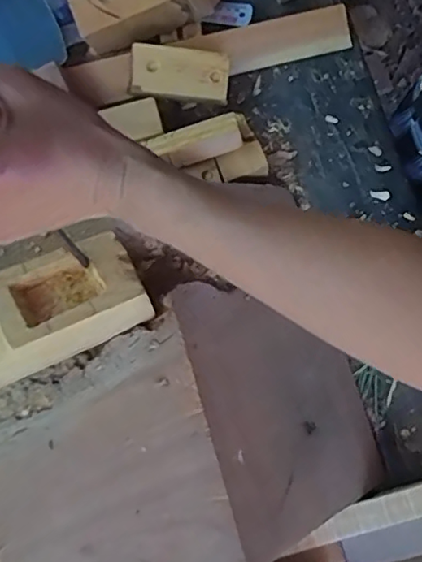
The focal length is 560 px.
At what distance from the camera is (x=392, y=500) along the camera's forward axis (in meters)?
0.51

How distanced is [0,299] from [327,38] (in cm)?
45.3

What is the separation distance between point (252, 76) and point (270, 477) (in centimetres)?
43.1

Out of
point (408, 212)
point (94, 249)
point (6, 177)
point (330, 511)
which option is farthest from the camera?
point (408, 212)

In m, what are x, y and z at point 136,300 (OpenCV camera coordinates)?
(-0.054, 0.014, 0.418)

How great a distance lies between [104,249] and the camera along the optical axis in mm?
432

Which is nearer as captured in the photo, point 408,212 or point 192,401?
point 192,401

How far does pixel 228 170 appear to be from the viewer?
0.58m

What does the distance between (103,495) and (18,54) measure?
0.50 m

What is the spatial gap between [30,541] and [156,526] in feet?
0.30

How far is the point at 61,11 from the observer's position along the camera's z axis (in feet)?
2.17

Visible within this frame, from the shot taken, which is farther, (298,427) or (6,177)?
(298,427)

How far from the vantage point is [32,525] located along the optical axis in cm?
43.0

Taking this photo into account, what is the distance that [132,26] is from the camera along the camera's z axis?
604 mm

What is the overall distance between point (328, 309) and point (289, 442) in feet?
0.84

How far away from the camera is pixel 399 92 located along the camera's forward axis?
3.989 feet

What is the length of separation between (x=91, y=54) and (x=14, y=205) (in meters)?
0.44

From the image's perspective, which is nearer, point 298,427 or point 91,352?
point 91,352

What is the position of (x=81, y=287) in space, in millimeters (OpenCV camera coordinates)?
(-97, 5, 436)

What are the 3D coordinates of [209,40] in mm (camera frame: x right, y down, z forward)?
(-1, -271, 624)

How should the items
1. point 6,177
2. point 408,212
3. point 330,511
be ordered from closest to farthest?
point 6,177 → point 330,511 → point 408,212

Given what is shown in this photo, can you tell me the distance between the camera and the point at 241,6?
0.63 meters

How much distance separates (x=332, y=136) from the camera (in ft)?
2.03
